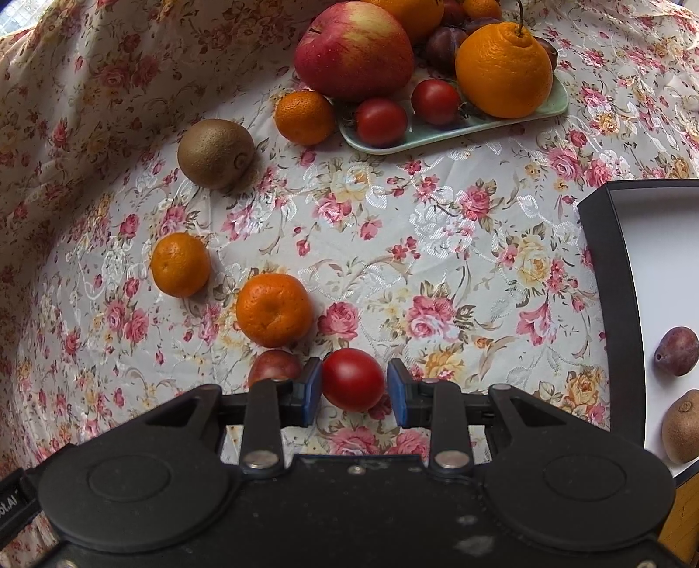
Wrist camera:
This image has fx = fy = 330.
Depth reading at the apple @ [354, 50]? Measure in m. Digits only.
0.152
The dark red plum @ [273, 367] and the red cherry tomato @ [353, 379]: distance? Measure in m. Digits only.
0.044
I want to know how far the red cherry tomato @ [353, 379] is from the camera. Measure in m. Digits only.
0.160
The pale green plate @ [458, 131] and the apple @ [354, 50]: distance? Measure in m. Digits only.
0.087
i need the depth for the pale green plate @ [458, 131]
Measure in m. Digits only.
0.192
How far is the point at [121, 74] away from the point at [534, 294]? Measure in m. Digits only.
0.356
